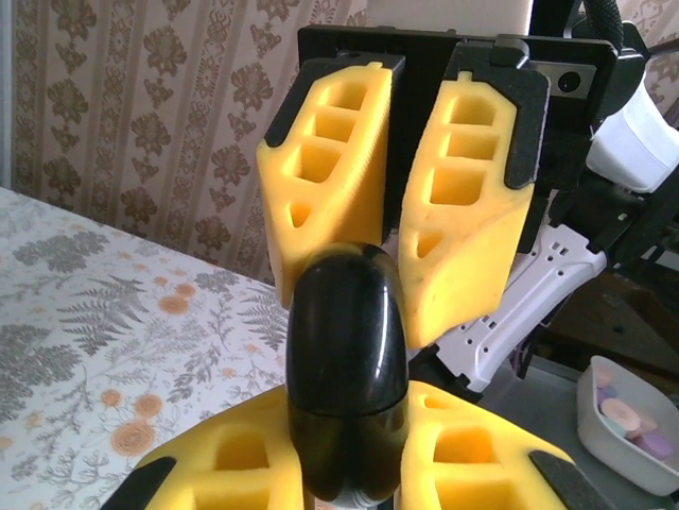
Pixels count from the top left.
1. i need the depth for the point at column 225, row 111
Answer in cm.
Depth: 66.2 centimetres.
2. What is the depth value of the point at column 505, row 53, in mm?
Roughly 107 millimetres from the viewpoint.
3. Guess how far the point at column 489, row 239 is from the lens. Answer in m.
0.082 metres from the camera.
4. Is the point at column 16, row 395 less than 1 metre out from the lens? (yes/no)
Yes
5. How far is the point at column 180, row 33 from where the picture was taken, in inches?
Close to 24.2 inches.
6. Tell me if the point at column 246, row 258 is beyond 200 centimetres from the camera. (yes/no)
No
